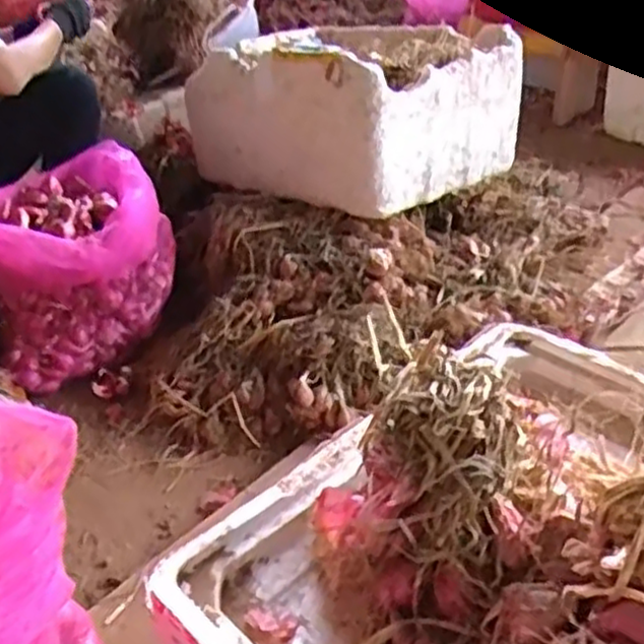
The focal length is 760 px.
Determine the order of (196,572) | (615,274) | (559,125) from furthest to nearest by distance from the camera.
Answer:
(559,125)
(615,274)
(196,572)

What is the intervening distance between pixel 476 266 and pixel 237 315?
1.442 feet

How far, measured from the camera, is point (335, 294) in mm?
1292

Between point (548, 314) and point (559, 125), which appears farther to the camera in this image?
point (559, 125)

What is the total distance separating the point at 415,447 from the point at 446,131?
1051 millimetres

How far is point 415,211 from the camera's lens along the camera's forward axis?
147.9cm

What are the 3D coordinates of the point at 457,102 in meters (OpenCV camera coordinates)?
(0.246, -0.399, 1.391)

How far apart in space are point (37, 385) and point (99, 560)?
1.275ft

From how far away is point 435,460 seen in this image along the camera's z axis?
447mm

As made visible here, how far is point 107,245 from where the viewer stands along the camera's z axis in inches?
48.69

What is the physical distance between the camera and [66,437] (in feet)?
1.373

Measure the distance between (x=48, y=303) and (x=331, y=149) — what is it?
57.0 centimetres

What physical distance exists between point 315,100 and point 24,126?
0.529m

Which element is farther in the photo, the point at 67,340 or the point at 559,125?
the point at 559,125

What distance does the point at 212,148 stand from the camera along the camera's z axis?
163.7 cm

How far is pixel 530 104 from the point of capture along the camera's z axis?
223.7 centimetres

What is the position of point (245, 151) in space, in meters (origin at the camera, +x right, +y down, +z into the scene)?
(-0.159, -0.352, 1.574)

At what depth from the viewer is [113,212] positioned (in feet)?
4.179

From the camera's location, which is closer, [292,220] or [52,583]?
[52,583]

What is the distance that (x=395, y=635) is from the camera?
434 millimetres

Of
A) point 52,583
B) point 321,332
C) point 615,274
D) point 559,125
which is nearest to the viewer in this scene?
point 52,583

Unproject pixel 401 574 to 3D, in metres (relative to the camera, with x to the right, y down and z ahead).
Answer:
(0.048, 0.154, 0.458)

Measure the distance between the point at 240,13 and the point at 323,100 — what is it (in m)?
0.659
